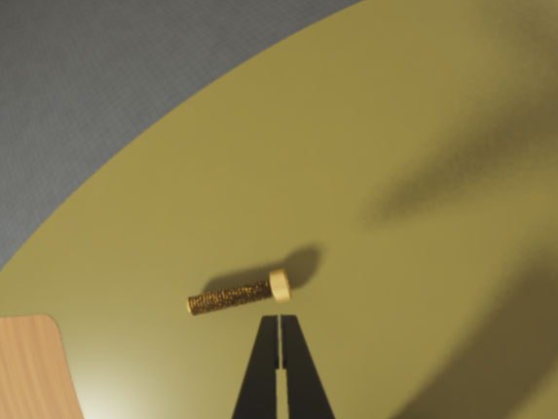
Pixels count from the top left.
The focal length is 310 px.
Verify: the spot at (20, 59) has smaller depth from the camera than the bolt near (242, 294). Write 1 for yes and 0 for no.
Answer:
0
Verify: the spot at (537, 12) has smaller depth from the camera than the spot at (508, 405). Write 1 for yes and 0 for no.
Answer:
0
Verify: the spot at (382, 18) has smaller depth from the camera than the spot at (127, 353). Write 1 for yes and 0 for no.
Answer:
0
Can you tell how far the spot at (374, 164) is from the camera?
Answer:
6.3 in
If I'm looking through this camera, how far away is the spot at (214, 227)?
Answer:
6.1 in
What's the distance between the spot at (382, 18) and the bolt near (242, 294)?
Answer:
7.7 in
